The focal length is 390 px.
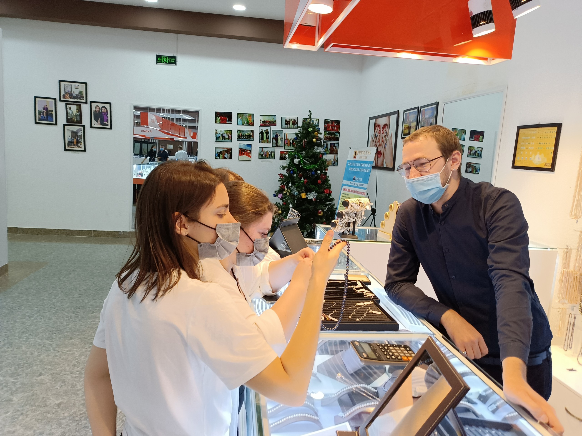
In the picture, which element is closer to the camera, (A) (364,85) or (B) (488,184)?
(B) (488,184)

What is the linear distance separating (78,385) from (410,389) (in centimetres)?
274

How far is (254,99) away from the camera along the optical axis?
7.48 metres

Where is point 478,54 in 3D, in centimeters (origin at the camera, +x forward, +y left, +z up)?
(206, -99, 87)

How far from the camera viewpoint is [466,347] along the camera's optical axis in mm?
1367

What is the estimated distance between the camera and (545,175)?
3180 millimetres

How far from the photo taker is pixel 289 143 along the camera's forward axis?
7633mm

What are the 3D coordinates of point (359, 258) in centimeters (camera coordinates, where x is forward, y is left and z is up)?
(331, -58, -34)

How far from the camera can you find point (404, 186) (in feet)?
18.6

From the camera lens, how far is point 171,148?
749 cm

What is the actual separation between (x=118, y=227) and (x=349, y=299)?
6.67m

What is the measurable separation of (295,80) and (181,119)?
7.51 feet

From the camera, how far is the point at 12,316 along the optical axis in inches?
147

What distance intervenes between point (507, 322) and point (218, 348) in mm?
912

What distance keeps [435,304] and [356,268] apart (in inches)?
30.6

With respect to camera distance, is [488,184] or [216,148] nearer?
[488,184]

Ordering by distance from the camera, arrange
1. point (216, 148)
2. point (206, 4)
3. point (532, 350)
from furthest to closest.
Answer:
point (216, 148) → point (206, 4) → point (532, 350)

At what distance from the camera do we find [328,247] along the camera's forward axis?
3.80ft

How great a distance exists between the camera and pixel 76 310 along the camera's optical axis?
4020mm

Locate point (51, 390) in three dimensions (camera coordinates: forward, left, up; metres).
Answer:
(2.68, 1.65, -1.19)

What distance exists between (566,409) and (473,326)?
5.00ft

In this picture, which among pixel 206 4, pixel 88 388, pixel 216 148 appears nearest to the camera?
pixel 88 388

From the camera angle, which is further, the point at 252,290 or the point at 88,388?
the point at 252,290
